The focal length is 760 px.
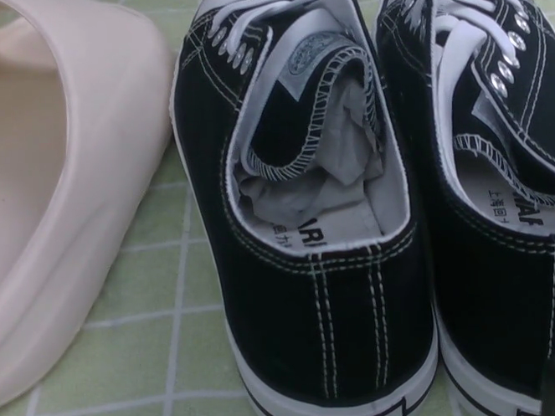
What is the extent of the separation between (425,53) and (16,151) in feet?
0.645

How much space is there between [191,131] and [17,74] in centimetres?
13.5

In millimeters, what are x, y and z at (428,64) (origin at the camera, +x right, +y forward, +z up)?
(49, 245, 47)

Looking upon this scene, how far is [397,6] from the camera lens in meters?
0.288

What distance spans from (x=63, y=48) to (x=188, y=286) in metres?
0.102

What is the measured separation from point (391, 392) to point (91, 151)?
0.455 ft

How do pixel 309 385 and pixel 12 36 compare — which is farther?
pixel 12 36

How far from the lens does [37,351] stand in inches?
10.59

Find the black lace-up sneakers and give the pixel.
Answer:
(418,197)

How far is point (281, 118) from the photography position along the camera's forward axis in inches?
10.64

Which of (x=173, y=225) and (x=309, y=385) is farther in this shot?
(x=173, y=225)

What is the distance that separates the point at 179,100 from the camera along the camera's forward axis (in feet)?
0.989

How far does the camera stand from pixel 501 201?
0.230m

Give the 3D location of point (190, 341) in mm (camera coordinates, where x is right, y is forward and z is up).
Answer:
(-33, 290, -51)

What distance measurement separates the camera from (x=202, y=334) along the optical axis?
0.957ft

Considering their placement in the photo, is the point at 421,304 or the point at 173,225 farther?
the point at 173,225

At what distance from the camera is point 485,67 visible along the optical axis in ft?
0.802

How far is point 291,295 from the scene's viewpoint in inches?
8.28
